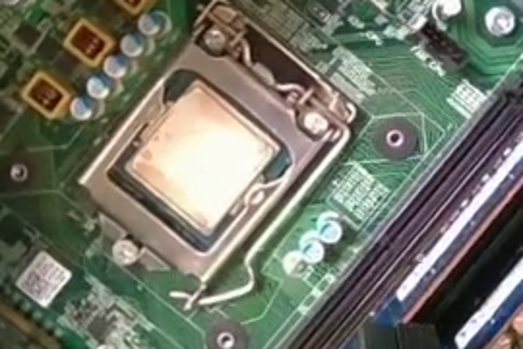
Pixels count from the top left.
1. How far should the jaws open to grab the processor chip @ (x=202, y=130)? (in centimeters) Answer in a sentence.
To fit around the processor chip @ (x=202, y=130), the fingers should spread 3.1 centimeters.
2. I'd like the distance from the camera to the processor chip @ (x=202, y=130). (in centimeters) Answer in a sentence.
The estimated depth of the processor chip @ (x=202, y=130) from the camera is 20.9 centimeters.
